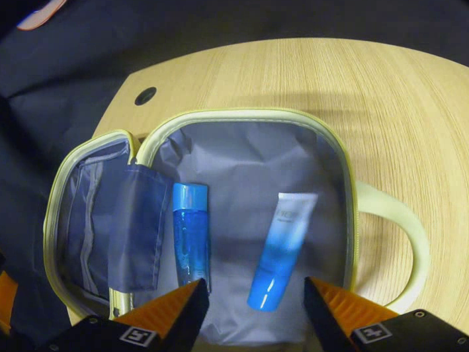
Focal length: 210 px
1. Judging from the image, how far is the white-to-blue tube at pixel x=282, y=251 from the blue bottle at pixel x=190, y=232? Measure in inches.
3.9 in
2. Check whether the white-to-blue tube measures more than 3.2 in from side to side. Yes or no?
no
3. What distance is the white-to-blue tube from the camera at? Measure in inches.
7.6 in
